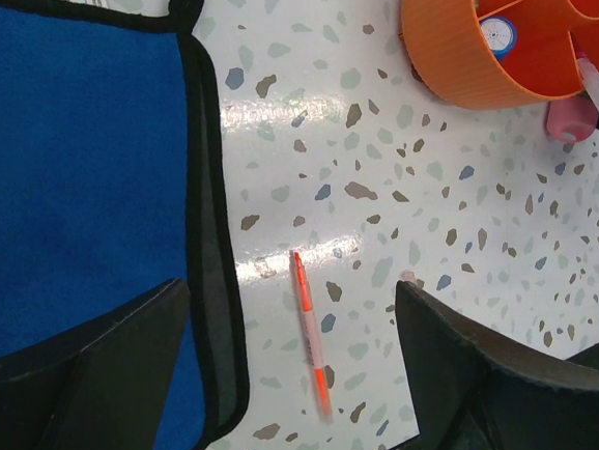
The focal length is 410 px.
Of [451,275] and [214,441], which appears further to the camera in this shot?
[451,275]

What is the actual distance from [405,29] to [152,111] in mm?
198

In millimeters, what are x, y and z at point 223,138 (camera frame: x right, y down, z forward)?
(-52, -59, 276)

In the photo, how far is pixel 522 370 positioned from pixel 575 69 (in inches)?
11.38

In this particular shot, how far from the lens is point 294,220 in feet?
0.994

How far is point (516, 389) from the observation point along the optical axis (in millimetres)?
62

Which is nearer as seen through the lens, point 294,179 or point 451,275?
point 294,179

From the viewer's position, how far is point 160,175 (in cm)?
25.5

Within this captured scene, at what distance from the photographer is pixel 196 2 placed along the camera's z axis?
9.82 inches

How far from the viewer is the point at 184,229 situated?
26.5cm

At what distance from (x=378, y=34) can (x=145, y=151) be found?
7.90 inches

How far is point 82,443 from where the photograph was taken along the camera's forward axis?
0.080 meters

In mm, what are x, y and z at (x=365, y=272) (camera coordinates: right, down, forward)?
(54, 39, 333)

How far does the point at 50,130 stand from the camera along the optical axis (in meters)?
0.226

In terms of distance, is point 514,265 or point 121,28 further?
point 514,265

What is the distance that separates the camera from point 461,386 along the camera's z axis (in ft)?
0.273

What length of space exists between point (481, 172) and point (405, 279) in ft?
0.416
